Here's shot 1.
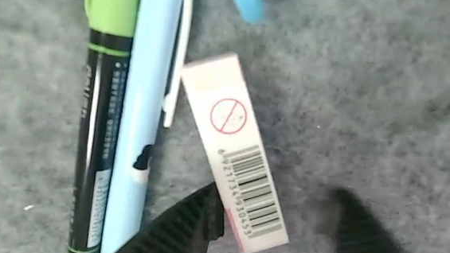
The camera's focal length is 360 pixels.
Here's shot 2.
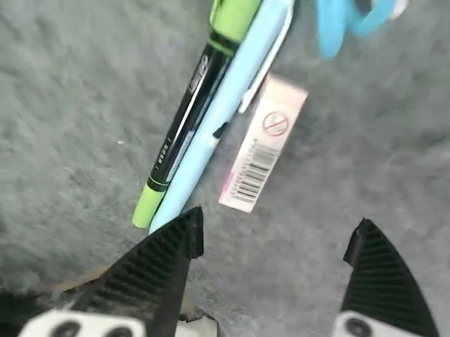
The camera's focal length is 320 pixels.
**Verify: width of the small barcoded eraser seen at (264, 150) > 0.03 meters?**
No.

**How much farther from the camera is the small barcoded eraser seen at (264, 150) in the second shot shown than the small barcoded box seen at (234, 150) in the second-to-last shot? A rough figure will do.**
0.02 meters.

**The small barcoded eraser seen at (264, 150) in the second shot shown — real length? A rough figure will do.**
0.06 meters.

